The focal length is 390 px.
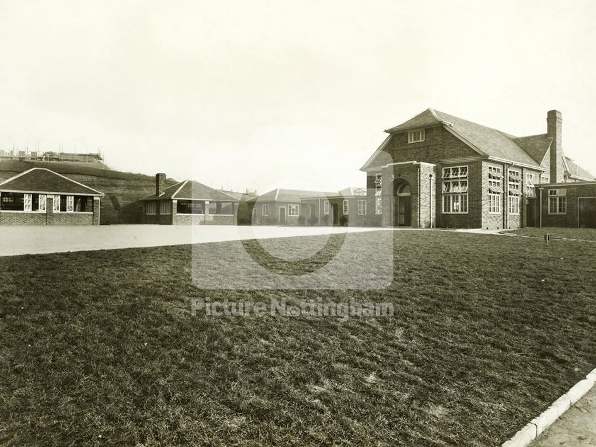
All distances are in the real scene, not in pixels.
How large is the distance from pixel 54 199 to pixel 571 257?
38.5 metres

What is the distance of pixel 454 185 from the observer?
28.2 m

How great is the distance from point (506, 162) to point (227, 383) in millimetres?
29660

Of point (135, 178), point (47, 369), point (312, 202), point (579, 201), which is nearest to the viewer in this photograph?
point (47, 369)

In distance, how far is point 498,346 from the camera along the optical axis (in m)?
6.06

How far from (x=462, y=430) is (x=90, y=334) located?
4.72 m

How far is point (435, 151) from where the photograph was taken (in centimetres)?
2913

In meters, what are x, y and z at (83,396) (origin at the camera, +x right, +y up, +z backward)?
(-2.21, -1.78, -4.02)

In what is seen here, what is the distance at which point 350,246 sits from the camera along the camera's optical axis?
1381 cm

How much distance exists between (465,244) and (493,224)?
49.1 feet

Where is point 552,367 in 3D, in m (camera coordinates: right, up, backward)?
(3.56, -2.01, -5.55)

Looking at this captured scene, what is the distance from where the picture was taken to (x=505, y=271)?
34.8ft

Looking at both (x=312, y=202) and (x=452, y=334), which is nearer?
(x=452, y=334)

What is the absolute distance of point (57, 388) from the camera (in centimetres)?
416

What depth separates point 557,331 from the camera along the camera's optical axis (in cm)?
693

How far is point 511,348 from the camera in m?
6.01

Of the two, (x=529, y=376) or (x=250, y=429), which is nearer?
(x=250, y=429)

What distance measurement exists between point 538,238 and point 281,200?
3396cm

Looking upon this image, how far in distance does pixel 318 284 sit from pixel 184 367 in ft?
13.9

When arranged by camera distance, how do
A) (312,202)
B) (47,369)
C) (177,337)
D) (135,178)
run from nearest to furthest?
1. (47,369)
2. (177,337)
3. (312,202)
4. (135,178)

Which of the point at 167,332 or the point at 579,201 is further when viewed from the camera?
the point at 579,201

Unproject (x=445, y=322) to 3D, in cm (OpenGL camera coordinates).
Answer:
(253, -169, -681)

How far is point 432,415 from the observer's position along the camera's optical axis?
4.14 meters
